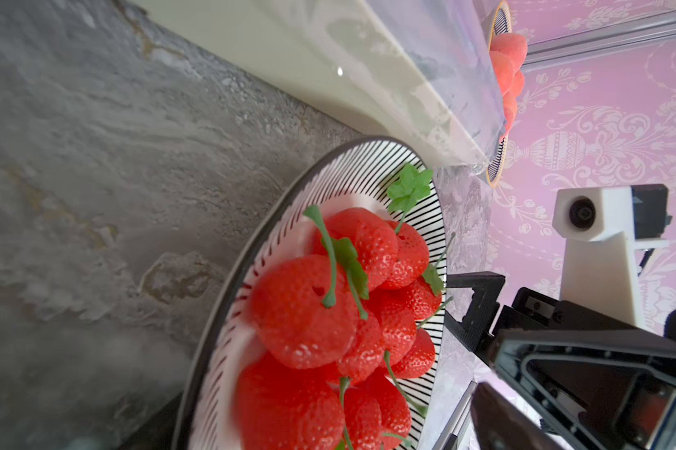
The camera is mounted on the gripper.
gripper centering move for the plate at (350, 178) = 1 centimeter right, 5 centimeters up
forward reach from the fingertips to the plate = 6 centimeters
